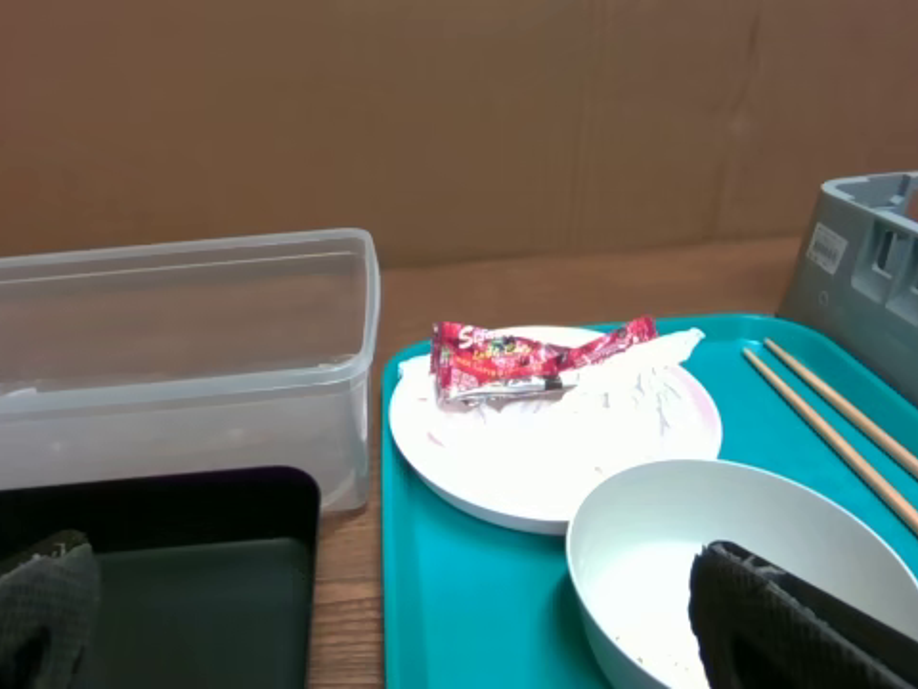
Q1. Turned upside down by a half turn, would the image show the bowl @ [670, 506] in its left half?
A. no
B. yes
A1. B. yes

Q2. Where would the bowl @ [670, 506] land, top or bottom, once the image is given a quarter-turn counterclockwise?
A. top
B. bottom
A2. A. top

